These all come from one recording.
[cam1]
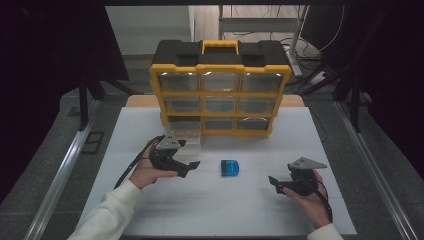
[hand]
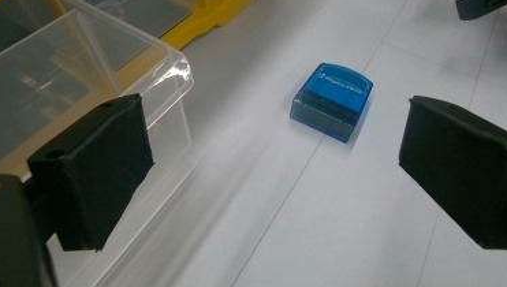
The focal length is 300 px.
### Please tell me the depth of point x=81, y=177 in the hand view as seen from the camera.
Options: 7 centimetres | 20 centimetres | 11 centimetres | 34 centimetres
7 centimetres

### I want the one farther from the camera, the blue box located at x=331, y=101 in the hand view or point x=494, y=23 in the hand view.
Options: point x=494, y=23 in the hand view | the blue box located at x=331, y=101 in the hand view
point x=494, y=23 in the hand view

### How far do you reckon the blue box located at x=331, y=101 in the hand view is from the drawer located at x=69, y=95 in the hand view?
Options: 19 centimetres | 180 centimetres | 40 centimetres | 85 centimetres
19 centimetres

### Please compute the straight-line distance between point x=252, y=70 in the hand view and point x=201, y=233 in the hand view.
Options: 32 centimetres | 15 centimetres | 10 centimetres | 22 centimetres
15 centimetres

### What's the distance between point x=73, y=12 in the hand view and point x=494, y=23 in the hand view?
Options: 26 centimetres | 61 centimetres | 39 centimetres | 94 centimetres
39 centimetres

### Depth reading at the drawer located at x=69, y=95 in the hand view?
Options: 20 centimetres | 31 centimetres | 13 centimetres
20 centimetres

